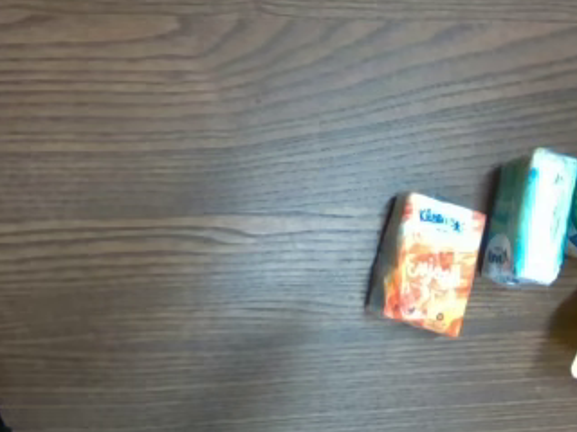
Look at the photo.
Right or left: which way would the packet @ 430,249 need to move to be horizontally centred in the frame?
left

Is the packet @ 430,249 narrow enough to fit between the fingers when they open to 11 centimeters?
Yes.

